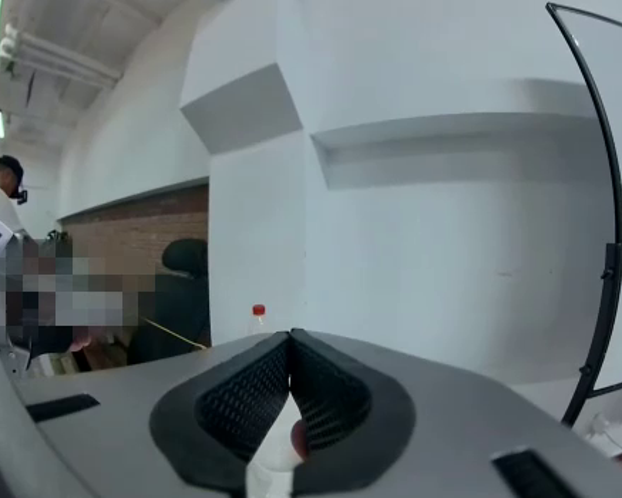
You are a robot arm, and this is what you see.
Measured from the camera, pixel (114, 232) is 140.4 cm away.
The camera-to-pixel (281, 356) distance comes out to 10.0 cm.
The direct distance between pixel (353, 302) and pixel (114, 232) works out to 195.5 cm.
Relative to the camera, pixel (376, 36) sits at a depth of 46.6 cm.
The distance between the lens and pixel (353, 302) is 72.0 cm.
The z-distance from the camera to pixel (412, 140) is 60.5 cm.
